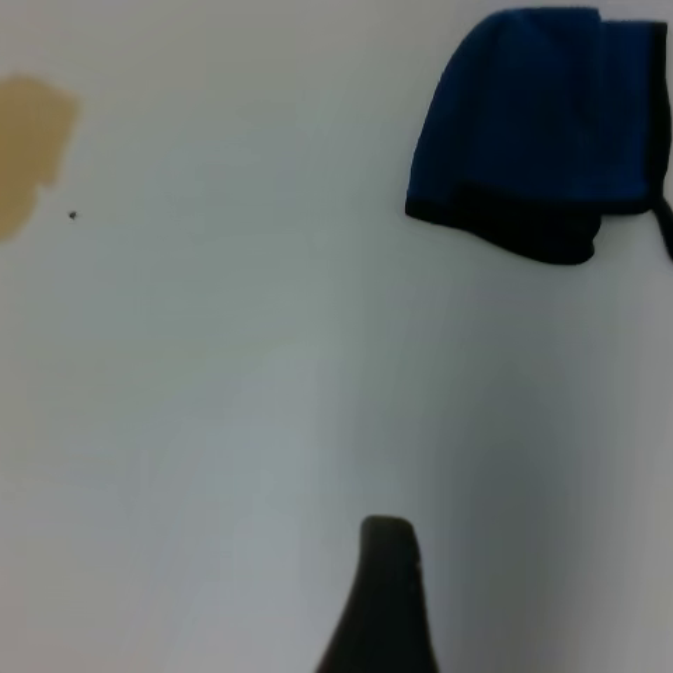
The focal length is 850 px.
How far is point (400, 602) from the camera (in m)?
0.099
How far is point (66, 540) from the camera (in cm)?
45.4
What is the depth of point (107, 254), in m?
0.471
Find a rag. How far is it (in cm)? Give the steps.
Pixel: (541, 121)
Edge pixels: (424, 127), (670, 142)
Apparent size = sqrt((670 - 424)^2 + (142 - 127)^2) = 246 px
Real size: about 13.0 cm
Distance = focal length * real size / apparent size = 850 * 13.0 / 246 = 44.9 cm
